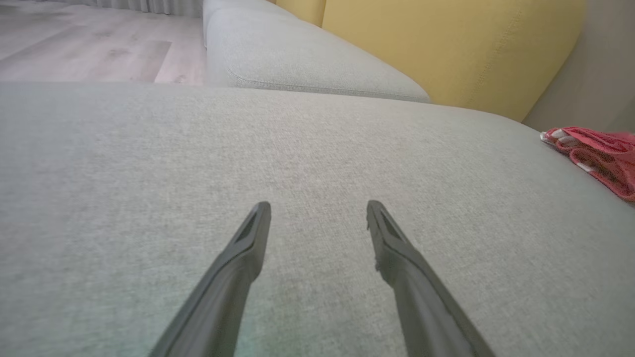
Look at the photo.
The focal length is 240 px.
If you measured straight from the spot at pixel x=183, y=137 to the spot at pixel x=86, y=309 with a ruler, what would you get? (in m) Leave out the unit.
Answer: 0.128
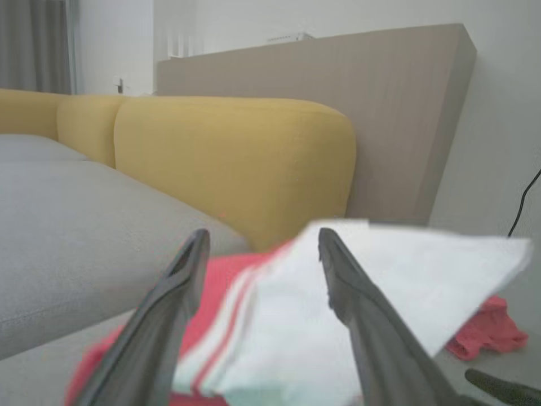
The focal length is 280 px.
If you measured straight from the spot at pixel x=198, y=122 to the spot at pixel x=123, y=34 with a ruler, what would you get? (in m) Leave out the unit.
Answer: 1.503
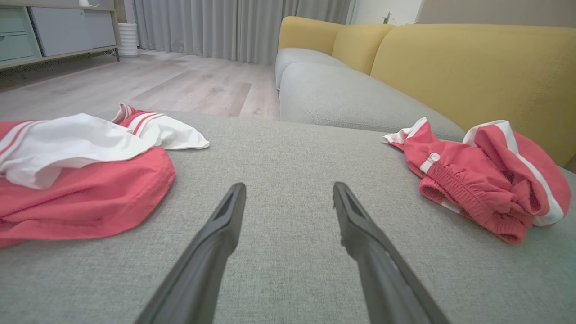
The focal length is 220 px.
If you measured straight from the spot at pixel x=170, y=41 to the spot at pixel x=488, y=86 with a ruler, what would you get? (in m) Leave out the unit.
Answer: 3.818
